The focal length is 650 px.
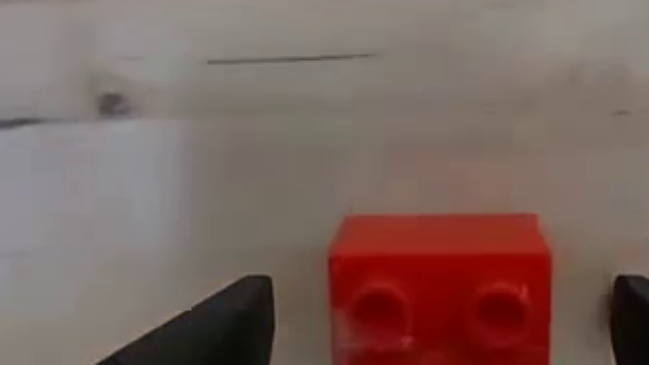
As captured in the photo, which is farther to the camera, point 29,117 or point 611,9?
point 29,117

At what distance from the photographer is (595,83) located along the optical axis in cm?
9.7

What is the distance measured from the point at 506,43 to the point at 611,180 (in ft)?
0.091

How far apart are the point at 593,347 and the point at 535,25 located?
55mm

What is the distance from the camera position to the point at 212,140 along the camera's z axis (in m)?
0.111

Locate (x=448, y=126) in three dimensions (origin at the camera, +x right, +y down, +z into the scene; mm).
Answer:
(20, -9, 103)

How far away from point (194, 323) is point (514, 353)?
0.045 meters

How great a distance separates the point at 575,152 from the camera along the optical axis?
0.329 ft

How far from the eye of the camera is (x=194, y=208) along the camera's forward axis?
11.5 centimetres

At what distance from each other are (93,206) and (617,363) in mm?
93

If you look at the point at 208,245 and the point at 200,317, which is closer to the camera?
the point at 200,317

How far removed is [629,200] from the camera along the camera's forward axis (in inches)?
3.96

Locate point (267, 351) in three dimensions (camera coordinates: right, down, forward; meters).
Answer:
(-0.008, 0.026, 0.100)

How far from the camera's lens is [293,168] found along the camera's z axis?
11.0 cm

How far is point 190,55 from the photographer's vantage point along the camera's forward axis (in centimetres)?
10.8

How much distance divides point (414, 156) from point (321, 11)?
0.089 feet

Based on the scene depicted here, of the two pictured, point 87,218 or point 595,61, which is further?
point 87,218

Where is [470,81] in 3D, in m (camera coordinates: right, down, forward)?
(0.023, -0.016, 0.101)

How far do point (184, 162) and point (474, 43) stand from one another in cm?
5.2

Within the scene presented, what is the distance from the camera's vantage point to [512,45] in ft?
0.323

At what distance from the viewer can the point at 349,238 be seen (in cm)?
9.8
